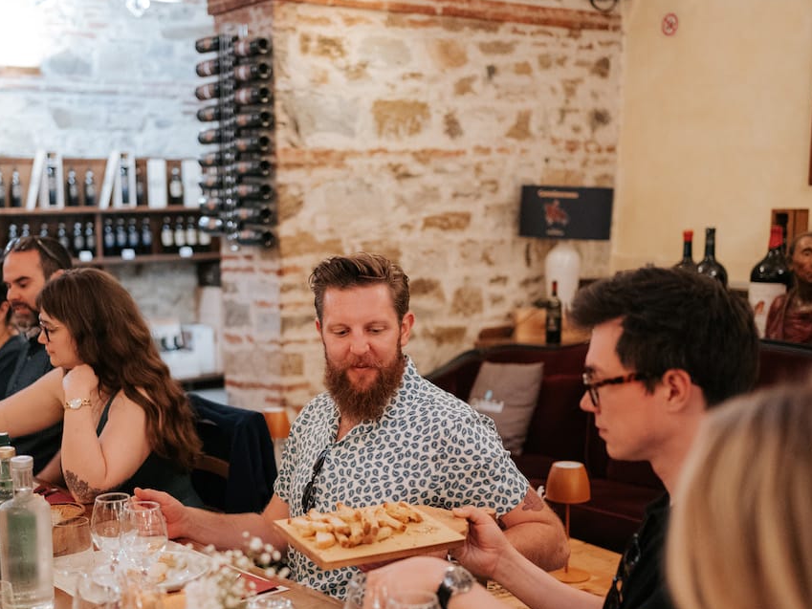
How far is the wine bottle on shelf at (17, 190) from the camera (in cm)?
814.8
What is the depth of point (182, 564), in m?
2.13
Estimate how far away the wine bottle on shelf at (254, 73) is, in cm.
535.2
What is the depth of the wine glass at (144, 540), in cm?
208.0
